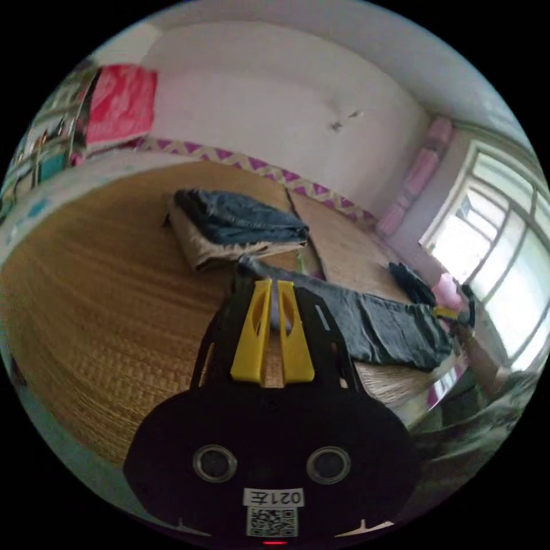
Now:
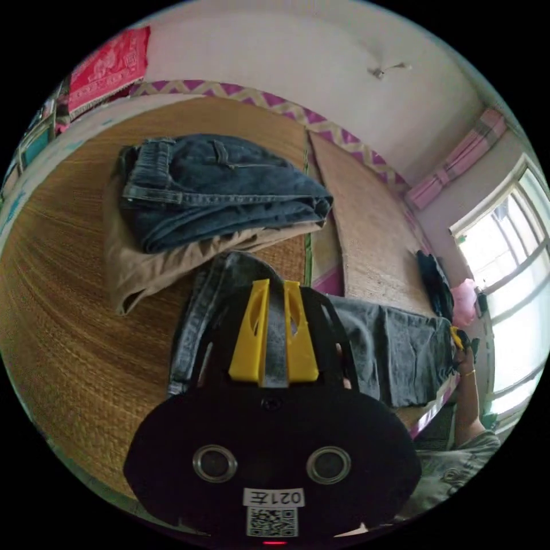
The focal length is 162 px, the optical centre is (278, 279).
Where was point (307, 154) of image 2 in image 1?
[287, 206]
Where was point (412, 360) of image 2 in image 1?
[398, 330]
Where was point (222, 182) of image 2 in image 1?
[248, 215]
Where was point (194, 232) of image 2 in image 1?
[236, 238]
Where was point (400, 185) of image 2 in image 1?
[369, 220]
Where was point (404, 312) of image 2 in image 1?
[380, 298]
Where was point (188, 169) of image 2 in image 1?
[229, 207]
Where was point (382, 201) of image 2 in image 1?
[353, 234]
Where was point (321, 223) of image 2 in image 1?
[303, 244]
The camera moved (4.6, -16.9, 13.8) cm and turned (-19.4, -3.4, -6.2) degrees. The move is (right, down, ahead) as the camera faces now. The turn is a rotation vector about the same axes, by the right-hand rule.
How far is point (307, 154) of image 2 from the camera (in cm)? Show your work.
In image 1: (287, 206)
Lens distortion: too large to triangulate
Depth by eye ≈ 66.7 cm
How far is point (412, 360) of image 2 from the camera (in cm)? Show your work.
In image 1: (398, 330)
Lens distortion: too large to triangulate
Depth by eye ≈ 35.0 cm
